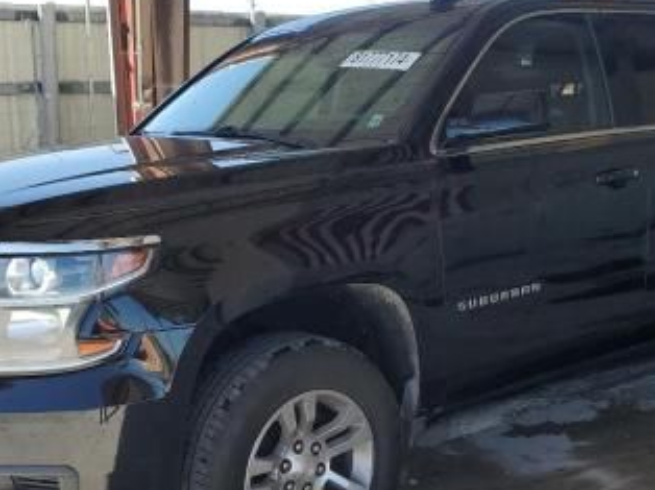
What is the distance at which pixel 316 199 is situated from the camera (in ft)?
10.5

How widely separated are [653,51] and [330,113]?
1575 mm

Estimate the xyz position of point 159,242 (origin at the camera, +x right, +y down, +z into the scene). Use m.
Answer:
(-0.45, 0.00, 2.86)

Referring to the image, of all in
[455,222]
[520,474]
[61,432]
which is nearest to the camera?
[61,432]

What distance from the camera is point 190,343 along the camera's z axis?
113 inches

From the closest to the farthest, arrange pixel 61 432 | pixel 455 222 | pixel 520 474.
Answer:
pixel 61 432 → pixel 455 222 → pixel 520 474

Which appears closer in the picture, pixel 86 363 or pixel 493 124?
pixel 86 363

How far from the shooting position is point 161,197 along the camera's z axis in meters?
2.96

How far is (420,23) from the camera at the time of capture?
4.00 m

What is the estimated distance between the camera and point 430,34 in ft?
12.8

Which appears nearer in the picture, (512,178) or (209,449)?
(209,449)

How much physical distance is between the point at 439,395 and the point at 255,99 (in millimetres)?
1390

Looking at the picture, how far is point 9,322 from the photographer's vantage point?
2780 mm

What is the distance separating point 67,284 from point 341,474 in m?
1.11

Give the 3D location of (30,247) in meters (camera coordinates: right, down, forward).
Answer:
(-0.78, 0.01, 2.77)

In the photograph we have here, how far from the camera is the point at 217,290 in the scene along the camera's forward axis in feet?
9.60

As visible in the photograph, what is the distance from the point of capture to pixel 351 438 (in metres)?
3.30

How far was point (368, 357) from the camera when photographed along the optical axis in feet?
11.3

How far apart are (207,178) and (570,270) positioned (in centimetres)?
152

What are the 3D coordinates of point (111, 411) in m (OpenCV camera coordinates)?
(-0.57, 0.44, 2.76)

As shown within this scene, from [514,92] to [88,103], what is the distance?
24.7 feet

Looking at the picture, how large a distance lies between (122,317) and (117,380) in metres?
0.17

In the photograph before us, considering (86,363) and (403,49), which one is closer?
(86,363)
